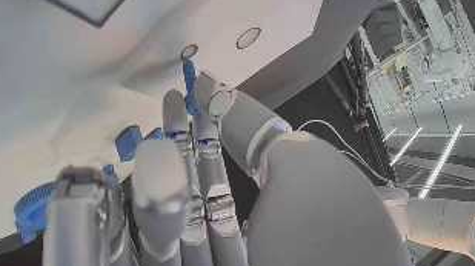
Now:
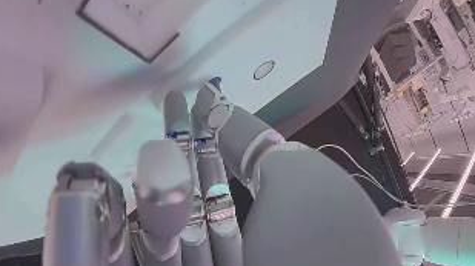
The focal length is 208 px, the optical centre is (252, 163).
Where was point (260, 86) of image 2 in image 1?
[243, 57]
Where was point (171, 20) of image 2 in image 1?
out of view
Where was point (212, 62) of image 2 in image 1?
[186, 27]
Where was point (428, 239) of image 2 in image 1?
[411, 218]
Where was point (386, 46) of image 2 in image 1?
[372, 23]
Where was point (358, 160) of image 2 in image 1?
[344, 137]
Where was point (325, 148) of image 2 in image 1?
[311, 123]
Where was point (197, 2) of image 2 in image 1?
out of view
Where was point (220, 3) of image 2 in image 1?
out of view
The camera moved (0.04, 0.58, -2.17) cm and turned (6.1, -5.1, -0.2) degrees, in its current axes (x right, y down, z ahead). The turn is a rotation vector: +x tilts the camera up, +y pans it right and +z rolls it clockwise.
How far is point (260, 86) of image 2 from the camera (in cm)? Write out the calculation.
In image 1: (243, 57)
Lens distortion: too large to triangulate
Estimated depth: about 22.0 cm
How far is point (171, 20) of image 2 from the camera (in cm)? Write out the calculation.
In image 1: out of view, so can't triangulate
Estimated depth: about 7.2 cm
